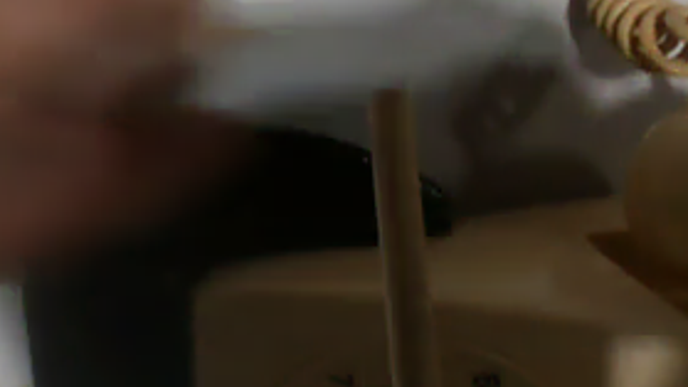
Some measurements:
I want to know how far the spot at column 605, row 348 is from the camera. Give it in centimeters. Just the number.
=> 30.4
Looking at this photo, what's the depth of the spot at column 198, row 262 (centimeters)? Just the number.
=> 35.5
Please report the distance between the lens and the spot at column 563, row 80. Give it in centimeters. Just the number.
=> 39.0
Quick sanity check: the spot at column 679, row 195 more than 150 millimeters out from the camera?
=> yes
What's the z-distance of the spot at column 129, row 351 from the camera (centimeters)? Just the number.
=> 35.7
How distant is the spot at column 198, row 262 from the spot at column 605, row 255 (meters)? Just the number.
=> 0.124
